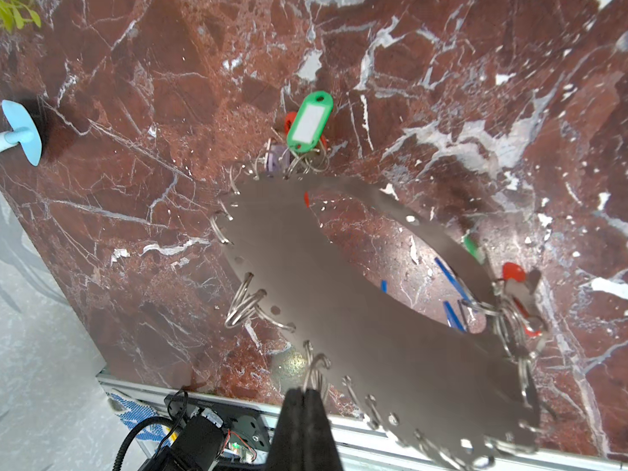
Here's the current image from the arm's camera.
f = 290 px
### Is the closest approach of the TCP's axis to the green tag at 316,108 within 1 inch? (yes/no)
no

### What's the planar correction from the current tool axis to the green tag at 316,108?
right: 1.2 centimeters, then up: 7.5 centimeters

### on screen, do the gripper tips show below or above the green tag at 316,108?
below

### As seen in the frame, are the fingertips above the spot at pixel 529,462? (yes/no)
yes

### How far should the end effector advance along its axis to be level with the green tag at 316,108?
11.8 centimeters

